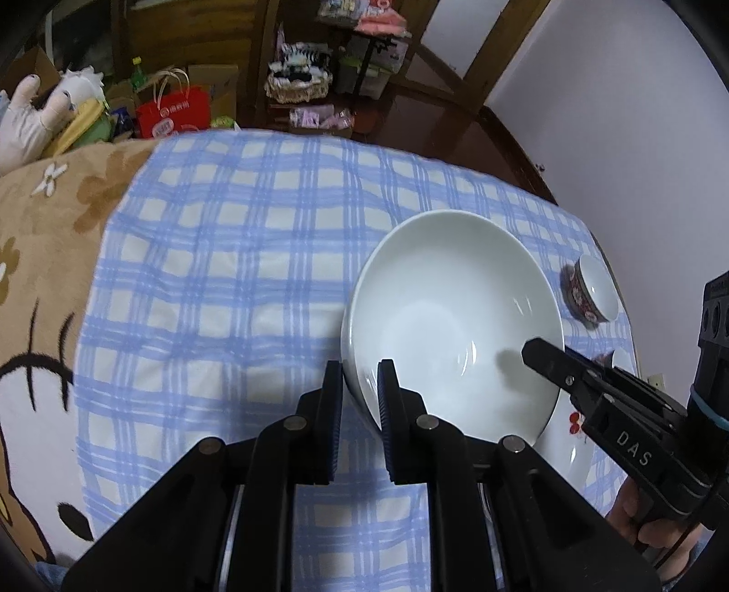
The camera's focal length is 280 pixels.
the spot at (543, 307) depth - 151 mm.
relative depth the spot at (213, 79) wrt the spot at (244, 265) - 431 mm.
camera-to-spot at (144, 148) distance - 252 mm.
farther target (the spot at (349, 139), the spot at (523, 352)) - The spot at (349, 139).
